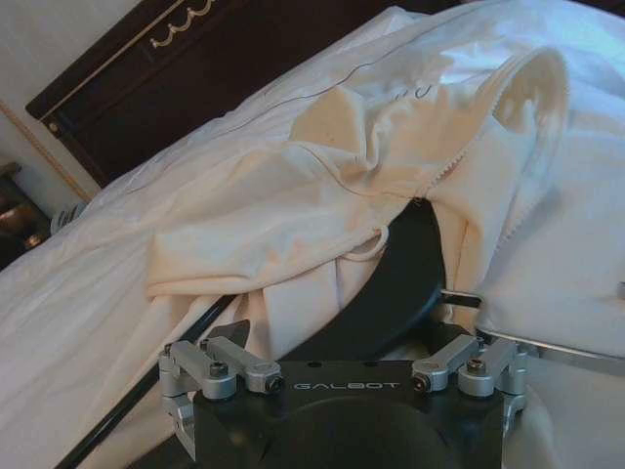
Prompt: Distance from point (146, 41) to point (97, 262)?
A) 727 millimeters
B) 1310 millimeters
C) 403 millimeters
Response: B

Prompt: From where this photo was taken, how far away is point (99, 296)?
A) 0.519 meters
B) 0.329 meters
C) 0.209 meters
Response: A

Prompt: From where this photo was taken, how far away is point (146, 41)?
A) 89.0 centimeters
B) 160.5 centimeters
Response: B

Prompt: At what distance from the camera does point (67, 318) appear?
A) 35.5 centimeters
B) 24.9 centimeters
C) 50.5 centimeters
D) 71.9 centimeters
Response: C

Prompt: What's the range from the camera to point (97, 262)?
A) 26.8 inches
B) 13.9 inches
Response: A

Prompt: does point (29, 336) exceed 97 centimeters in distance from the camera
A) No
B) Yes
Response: A

